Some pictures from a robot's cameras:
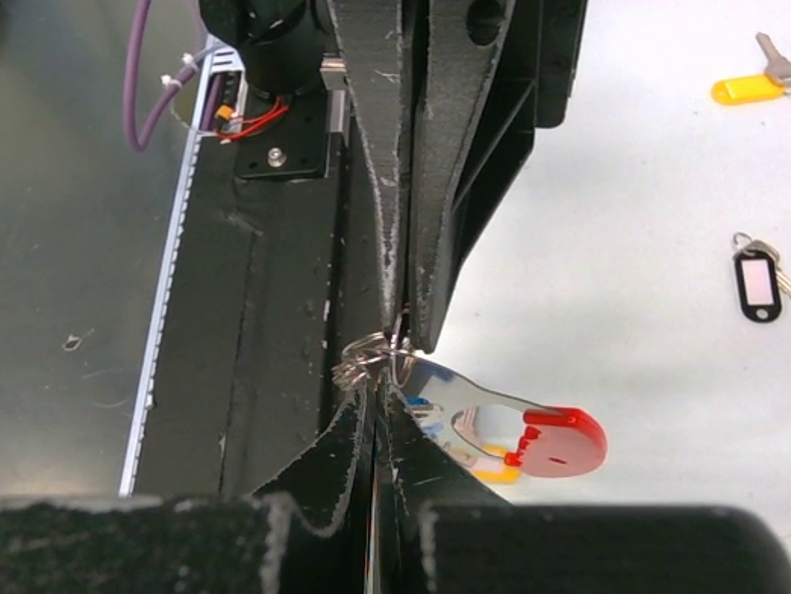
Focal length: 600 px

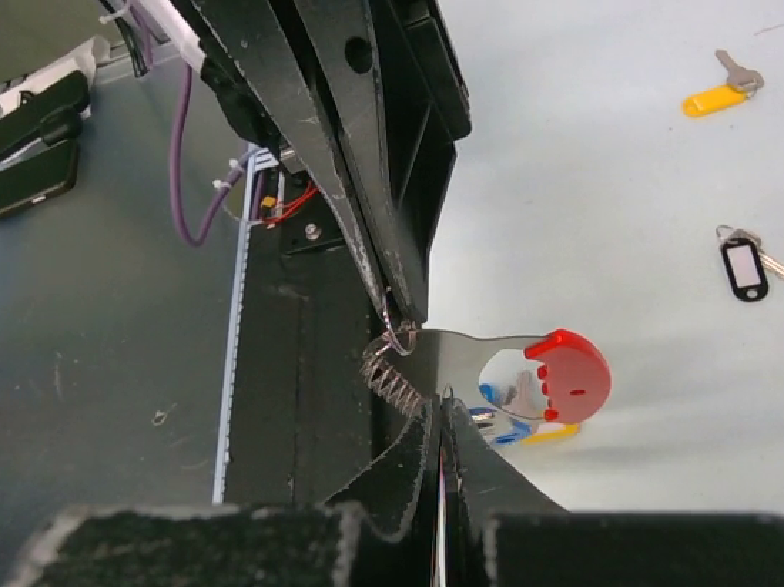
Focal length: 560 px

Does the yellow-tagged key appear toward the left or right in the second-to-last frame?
right
